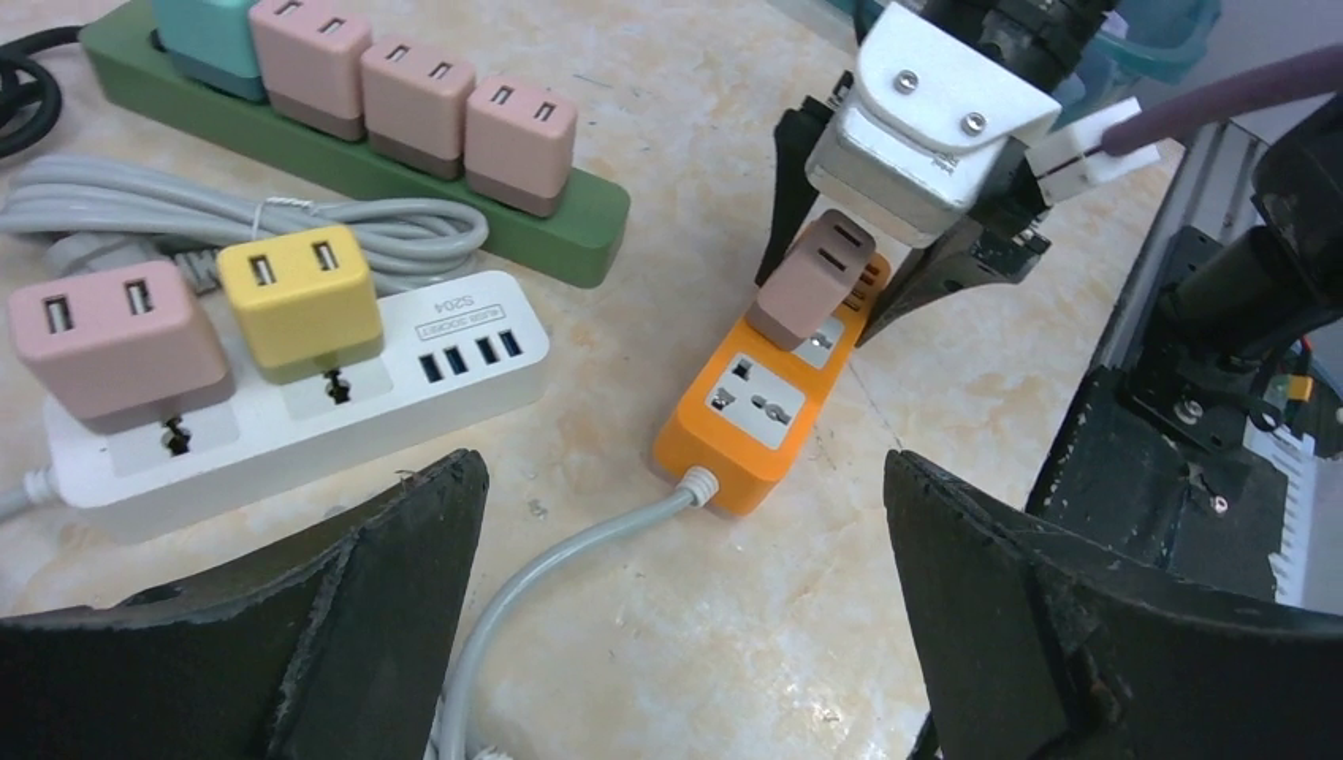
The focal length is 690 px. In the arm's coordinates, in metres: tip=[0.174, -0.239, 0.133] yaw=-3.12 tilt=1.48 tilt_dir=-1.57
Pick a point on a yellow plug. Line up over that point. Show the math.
Yellow plug: at (295, 277)
Spot straight below the gripper: (612, 623)
Error right in the picture ≈ -0.111 m
Error up in the picture ≈ 0.072 m
Picture right, in the arm's axes = (cos(yaw), sin(yaw)) = (cos(-3.12), sin(-3.12)) = (-1.000, -0.022)
Picture up, in the arm's axes = (-sin(yaw), cos(yaw)) = (0.022, -1.000)
Move = error right * picture right + error up * picture up = -0.111 * (-1.000, -0.022) + 0.072 * (0.022, -1.000) = (0.113, -0.070) m
New position = tip + move = (0.174, -0.239) + (0.113, -0.070) = (0.287, -0.309) m
Length of the move = sqrt(0.113^2 + (-0.070)^2) = 0.133 m
Lined up before moving (within 0.02 m)? 0.133 >= 0.02, so no
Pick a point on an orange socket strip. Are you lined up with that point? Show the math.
Orange socket strip: at (702, 439)
Spot straight below the gripper: (612, 623)
Error right in the picture ≈ 0.023 m
Error up in the picture ≈ 0.055 m
Picture right, in the arm's axes = (cos(yaw), sin(yaw)) = (cos(-3.12), sin(-3.12)) = (-1.000, -0.022)
Picture up, in the arm's axes = (-sin(yaw), cos(yaw)) = (0.022, -1.000)
Move = error right * picture right + error up * picture up = 0.023 * (-1.000, -0.022) + 0.055 * (0.022, -1.000) = (-0.022, -0.056) m
New position = tip + move = (0.174, -0.239) + (-0.022, -0.056) = (0.152, -0.295) m
Length of the move = sqrt((-0.022)^2 + (-0.056)^2) = 0.060 m
Lined up (within 0.02 m)? 0.060 >= 0.02, so no
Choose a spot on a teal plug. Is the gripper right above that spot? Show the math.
Teal plug: at (194, 32)
Spot straight below the gripper: (612, 623)
Error right in the picture ≈ -0.192 m
Error up in the picture ≈ 0.200 m
Picture right, in the arm's axes = (cos(yaw), sin(yaw)) = (cos(-3.12), sin(-3.12)) = (-1.000, -0.022)
Picture up, in the arm's axes = (-sin(yaw), cos(yaw)) = (0.022, -1.000)
Move = error right * picture right + error up * picture up = -0.192 * (-1.000, -0.022) + 0.200 * (0.022, -1.000) = (0.196, -0.196) m
New position = tip + move = (0.174, -0.239) + (0.196, -0.196) = (0.370, -0.435) m
Length of the move = sqrt(0.196^2 + (-0.196)^2) = 0.277 m
Lined up (within 0.02 m)? 0.277 >= 0.02, so no
